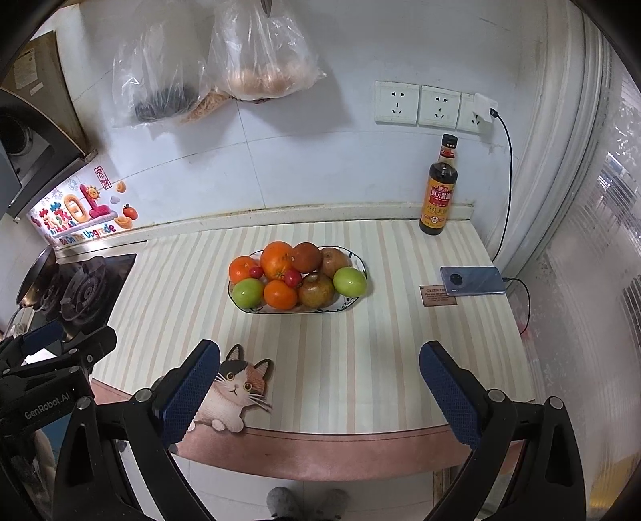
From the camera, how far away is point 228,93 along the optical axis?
317 millimetres

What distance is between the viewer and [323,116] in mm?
412

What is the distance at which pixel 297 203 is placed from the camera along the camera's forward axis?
1.938 ft

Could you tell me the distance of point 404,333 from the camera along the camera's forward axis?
16.47 inches

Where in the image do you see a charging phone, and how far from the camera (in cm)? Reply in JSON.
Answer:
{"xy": [473, 280], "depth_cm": 46.1}

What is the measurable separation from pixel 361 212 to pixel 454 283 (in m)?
0.278

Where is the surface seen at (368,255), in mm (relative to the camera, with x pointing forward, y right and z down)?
(536, 108, -38)

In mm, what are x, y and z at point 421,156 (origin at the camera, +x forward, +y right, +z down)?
(468, 223, -253)

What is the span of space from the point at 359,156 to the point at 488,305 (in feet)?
1.375

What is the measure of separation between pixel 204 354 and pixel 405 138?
20.32 inches

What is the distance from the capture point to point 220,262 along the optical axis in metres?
0.565

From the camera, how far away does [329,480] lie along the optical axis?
279 millimetres

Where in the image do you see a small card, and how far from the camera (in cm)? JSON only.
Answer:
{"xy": [437, 295], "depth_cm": 45.8}

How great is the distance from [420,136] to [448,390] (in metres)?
0.505

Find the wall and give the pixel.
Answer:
(354, 53)

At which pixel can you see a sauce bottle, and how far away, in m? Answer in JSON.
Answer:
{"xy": [438, 192], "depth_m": 0.464}

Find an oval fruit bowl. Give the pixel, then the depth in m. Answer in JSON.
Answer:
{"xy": [256, 309], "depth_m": 0.459}

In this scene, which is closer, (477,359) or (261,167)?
(477,359)

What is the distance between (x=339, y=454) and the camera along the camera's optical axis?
0.303m

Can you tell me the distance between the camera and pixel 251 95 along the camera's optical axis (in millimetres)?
295

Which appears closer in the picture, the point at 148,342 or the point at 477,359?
the point at 477,359

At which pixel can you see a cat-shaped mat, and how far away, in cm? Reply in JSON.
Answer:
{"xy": [232, 394], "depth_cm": 37.5}

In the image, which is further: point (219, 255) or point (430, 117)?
point (219, 255)
